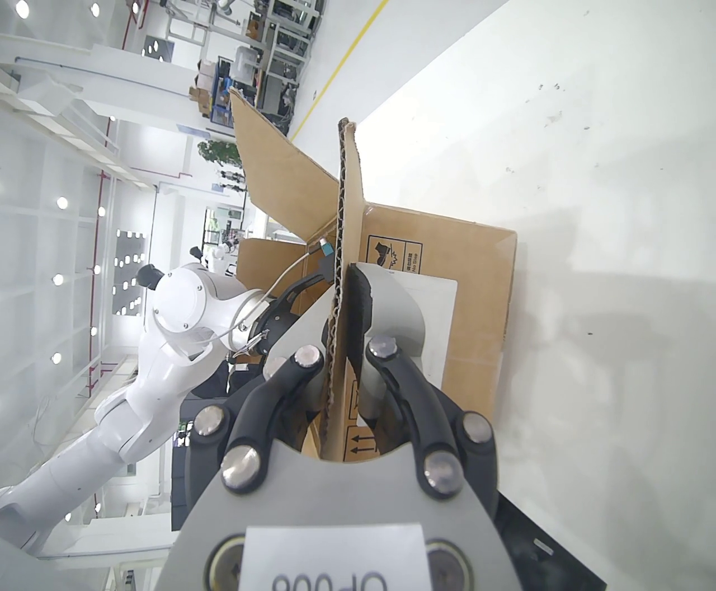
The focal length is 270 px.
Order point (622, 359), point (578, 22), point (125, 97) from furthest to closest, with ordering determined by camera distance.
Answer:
point (125, 97), point (578, 22), point (622, 359)

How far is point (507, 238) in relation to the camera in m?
0.231

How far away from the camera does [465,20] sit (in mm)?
1202

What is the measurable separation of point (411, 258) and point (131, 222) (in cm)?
855.1

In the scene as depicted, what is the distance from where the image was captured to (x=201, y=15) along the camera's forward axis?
395.5 cm

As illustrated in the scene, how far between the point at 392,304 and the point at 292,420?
0.051 meters

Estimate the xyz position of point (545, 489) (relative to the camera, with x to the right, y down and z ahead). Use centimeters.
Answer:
(18.9, 19.4, 23.4)

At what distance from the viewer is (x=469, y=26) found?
3.838 feet

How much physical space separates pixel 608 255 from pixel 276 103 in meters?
5.877

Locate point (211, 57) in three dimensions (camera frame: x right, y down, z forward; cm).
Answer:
(-252.0, -425.0, 473.3)

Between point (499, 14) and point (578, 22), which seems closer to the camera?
point (578, 22)

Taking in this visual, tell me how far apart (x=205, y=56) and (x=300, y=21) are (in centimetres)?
203.8

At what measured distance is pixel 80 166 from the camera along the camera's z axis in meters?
5.385

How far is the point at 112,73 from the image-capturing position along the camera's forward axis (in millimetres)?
4411

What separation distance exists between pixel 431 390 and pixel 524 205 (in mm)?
295

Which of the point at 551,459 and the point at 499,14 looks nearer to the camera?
the point at 551,459

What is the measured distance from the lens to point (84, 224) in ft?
18.941

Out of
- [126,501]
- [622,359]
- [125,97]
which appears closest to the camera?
[622,359]

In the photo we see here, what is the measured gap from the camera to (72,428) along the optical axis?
553.7 cm

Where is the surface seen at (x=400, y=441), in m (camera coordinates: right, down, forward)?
(0.015, 0.044, 0.074)

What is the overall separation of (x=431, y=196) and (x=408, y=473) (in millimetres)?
432

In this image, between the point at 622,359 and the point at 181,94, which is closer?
the point at 622,359

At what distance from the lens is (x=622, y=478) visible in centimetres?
18.3
